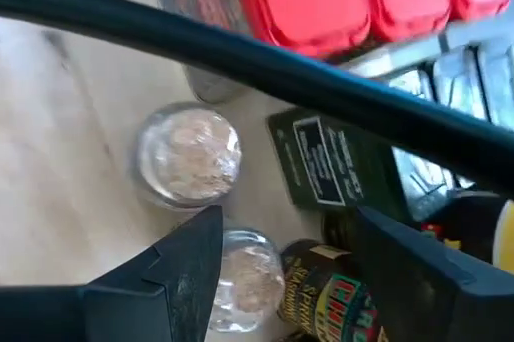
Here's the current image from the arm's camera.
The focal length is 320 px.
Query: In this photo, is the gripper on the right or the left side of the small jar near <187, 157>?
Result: right
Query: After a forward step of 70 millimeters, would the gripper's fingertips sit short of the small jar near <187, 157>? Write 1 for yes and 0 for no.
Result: 0
